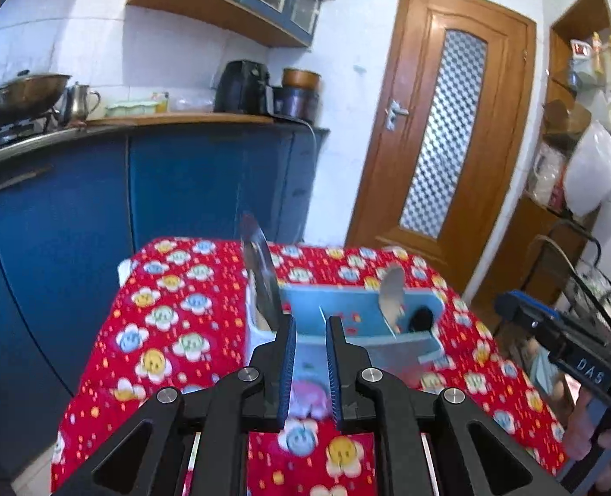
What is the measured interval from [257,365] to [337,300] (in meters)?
0.16

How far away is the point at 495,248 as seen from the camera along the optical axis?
125.2 centimetres

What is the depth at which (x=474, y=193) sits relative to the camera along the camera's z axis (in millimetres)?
1278

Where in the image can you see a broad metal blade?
[258, 269]

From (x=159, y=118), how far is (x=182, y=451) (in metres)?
0.68

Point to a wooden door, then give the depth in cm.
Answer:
(439,131), 124.3 cm

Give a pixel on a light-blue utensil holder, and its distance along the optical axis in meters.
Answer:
(353, 308), 0.243 meters

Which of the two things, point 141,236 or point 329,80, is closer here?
point 141,236

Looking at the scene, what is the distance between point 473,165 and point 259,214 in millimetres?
1186

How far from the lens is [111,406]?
166 mm

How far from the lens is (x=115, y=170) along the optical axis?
0.49 m

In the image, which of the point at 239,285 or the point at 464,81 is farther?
the point at 464,81

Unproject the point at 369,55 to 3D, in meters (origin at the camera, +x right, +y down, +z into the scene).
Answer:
(0.361, -1.129, 1.228)

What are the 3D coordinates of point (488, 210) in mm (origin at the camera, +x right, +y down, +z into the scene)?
(1052, -223, 1269)

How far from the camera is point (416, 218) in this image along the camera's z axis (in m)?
1.49

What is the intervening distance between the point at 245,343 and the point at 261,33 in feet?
5.10

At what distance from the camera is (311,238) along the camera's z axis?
1.83 metres

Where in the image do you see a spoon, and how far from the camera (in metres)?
[392, 295], 0.235 metres

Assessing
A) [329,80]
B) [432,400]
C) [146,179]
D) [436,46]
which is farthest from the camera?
[329,80]

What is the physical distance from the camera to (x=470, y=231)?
1.36m

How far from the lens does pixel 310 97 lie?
51.62 inches
